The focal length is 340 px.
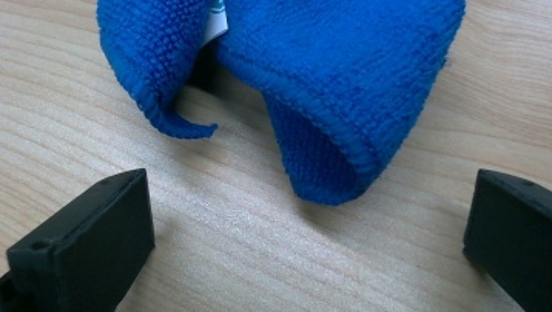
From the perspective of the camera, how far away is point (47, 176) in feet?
0.357

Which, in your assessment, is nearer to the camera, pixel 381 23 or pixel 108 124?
pixel 381 23

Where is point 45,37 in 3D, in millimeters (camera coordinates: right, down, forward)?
(-95, -48, 138)

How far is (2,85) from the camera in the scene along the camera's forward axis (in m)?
0.126

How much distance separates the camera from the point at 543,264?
0.211 feet

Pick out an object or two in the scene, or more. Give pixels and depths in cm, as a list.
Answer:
- white label [216, 10]: 9.8 cm
- blue cloth [292, 61]: 8.4 cm

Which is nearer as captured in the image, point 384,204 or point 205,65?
point 384,204

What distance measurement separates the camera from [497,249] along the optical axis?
0.076 meters

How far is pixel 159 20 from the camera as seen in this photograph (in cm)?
8.8

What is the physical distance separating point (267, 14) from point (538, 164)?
0.324ft

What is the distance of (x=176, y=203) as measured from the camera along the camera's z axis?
0.104 meters

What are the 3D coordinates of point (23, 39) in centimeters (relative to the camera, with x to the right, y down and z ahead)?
(-10.3, -4.8, 13.7)

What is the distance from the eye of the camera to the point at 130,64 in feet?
0.287

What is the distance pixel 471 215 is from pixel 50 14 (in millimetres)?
175

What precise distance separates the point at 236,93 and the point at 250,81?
0.112ft

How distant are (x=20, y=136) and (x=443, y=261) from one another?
0.143 metres

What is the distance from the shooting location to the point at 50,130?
0.384ft

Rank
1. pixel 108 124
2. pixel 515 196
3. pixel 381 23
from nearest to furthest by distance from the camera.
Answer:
1. pixel 515 196
2. pixel 381 23
3. pixel 108 124
